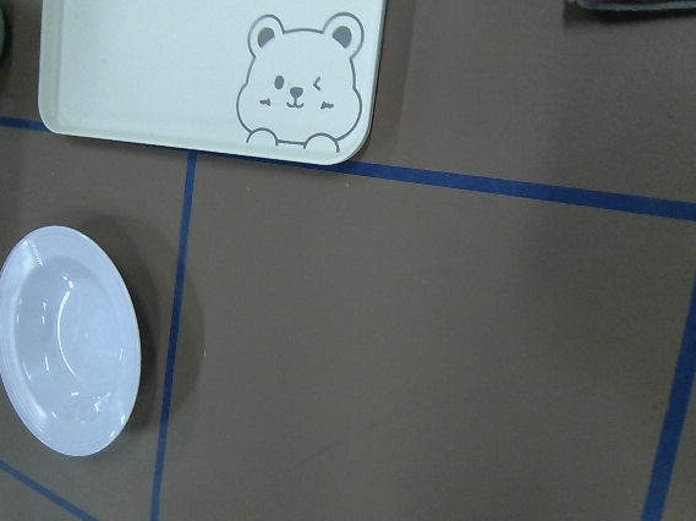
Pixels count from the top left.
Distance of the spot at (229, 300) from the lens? approx. 48.4 centimeters
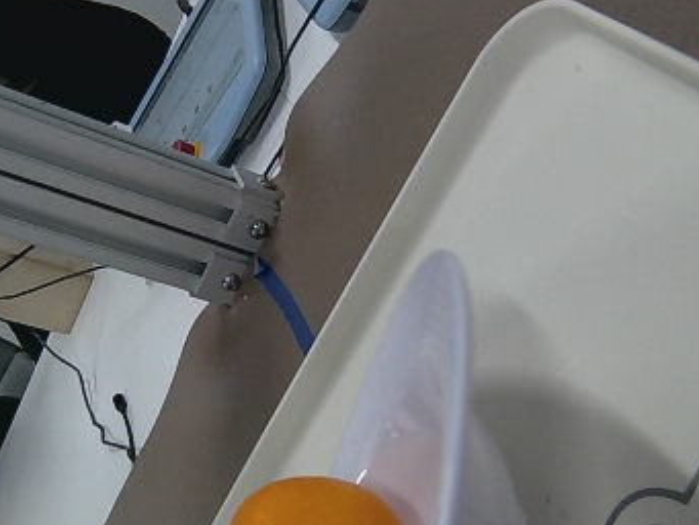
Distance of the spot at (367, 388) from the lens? approx. 34.6 centimeters
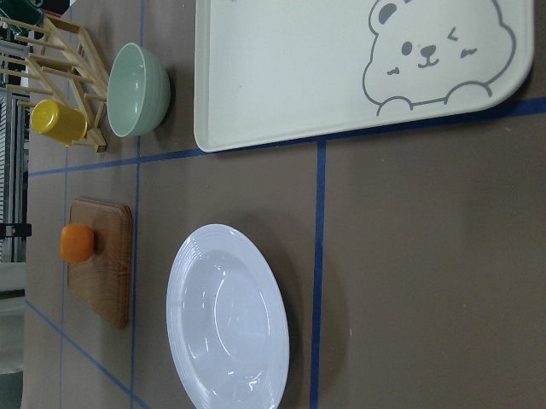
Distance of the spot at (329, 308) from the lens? approx. 36.3 centimeters
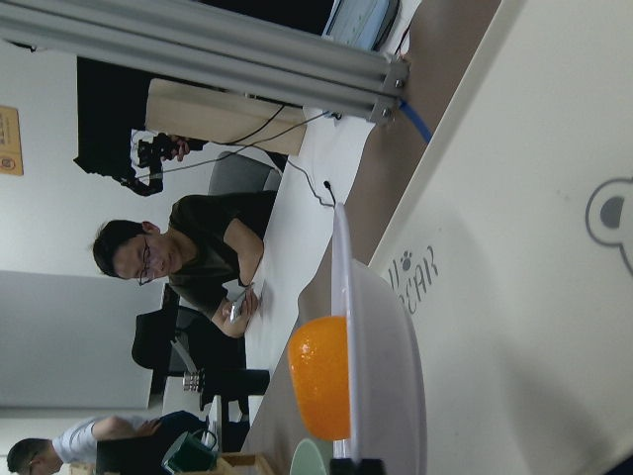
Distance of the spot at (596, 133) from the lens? approx. 25.8 centimeters
